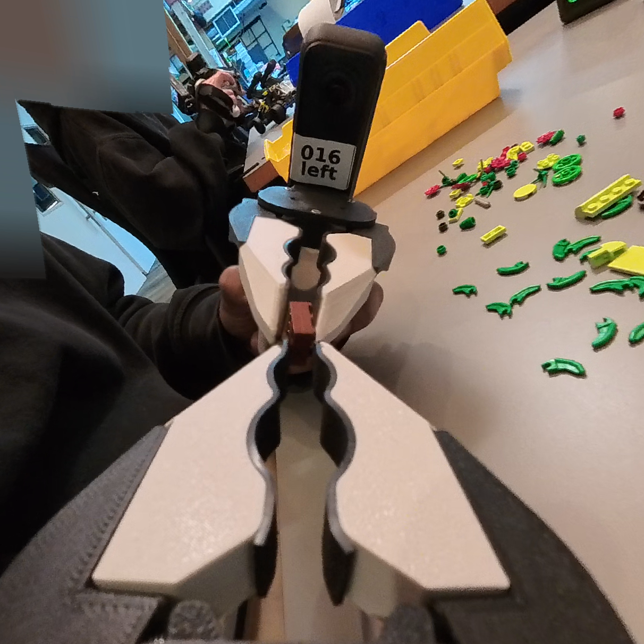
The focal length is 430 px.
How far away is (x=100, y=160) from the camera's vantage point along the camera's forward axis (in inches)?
36.80

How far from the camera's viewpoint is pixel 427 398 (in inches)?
9.46

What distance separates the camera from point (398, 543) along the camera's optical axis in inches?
2.59

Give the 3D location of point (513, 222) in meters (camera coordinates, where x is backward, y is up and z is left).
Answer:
(-0.336, 0.069, -0.139)

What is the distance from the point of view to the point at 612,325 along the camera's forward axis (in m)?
0.209

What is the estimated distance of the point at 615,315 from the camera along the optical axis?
21.8 centimetres

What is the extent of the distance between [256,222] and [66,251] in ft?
0.848

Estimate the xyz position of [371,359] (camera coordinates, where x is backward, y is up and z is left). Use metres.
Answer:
(-0.298, -0.029, -0.034)

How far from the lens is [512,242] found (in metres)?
0.317

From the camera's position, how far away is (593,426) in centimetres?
17.8

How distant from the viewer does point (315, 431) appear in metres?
0.271

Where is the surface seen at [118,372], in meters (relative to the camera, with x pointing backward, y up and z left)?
(-0.321, -0.041, 0.157)

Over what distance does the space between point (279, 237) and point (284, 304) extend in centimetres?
6.1

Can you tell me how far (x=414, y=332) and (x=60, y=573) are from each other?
26.2cm

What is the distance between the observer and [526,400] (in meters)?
0.205
